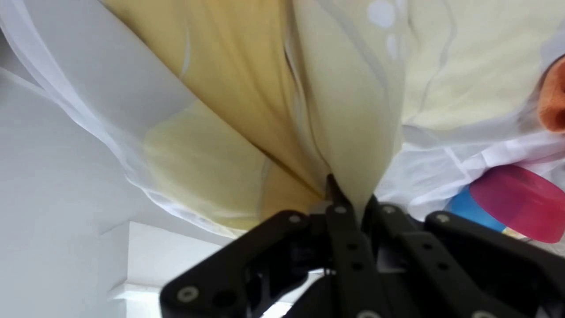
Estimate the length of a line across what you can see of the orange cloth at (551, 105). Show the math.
True size ≈ 5.7 cm
Opposite edges: (551, 66), (551, 131)
Size in the image = 131 − 66 = 65 px
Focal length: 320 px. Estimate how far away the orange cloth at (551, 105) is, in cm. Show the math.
Depth = focal length × true size ÷ size in the image = 320 × 5.7 ÷ 65 = 28.1 cm
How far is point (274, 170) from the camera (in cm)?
17.5
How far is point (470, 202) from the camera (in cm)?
44.5
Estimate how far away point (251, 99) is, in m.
0.17
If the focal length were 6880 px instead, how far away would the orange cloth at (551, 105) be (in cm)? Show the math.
Depth = focal length × true size ÷ size in the image = 6880 × 5.7 ÷ 65 = 603.3 cm
